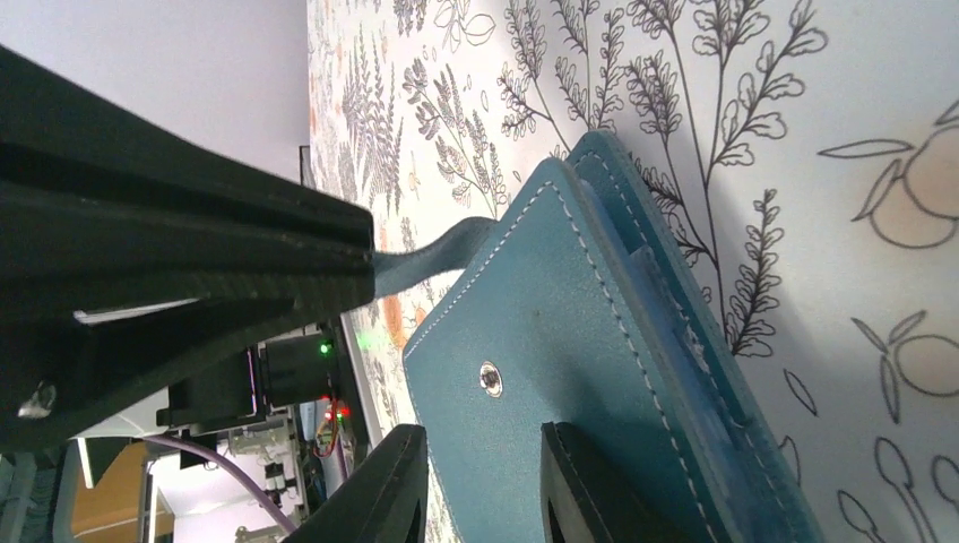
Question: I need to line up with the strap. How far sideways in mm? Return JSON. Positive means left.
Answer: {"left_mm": 19}

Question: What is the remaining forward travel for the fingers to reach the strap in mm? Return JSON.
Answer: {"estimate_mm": 25}

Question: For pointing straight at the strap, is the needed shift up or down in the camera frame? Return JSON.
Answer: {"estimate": "up"}

